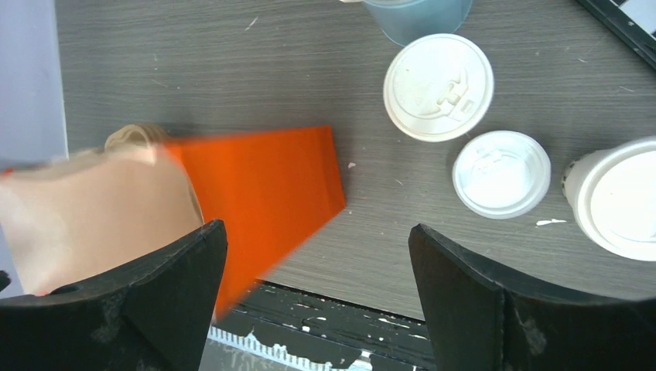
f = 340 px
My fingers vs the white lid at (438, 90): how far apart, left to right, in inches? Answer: 3.9 inches right
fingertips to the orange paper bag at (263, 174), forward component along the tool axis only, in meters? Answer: 0.117 meters
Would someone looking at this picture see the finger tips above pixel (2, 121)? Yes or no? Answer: No
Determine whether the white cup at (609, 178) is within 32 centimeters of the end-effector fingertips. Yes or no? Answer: Yes
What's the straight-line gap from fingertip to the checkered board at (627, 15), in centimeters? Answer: 35.7 centimeters
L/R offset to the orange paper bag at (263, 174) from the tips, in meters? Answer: 0.049 meters left
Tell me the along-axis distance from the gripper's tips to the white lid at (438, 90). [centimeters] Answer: 15.8 centimeters
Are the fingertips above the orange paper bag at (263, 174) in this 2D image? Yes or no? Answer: No
